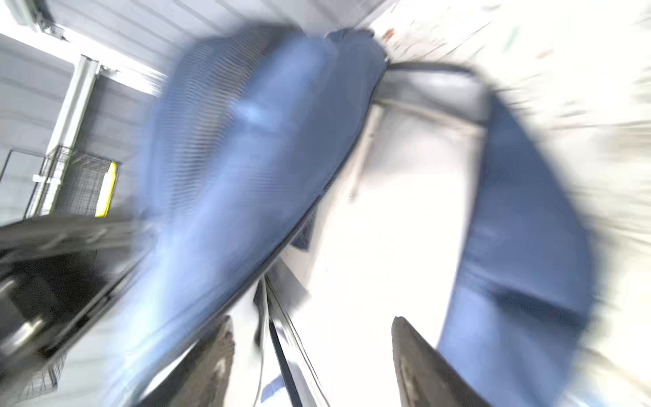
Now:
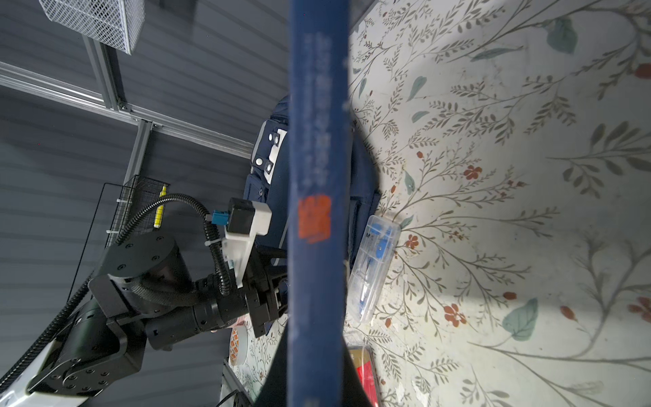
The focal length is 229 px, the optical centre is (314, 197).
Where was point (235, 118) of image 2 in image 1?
hidden
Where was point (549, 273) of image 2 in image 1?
out of view
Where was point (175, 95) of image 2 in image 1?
[135, 22]
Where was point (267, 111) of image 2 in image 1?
hidden
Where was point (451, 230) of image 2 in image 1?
out of view
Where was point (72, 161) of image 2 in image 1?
out of view
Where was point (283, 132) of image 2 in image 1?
hidden
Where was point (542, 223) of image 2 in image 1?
out of view
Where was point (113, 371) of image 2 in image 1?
moved
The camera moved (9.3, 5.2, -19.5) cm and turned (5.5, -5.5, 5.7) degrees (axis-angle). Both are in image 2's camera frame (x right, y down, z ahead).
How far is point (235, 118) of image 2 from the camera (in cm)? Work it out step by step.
Match in image 1: hidden, so can't triangulate
Depth ≈ 79.9 cm
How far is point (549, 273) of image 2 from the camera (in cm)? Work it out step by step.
Match in image 1: out of view, so can't triangulate
Depth ≈ 16.3 cm
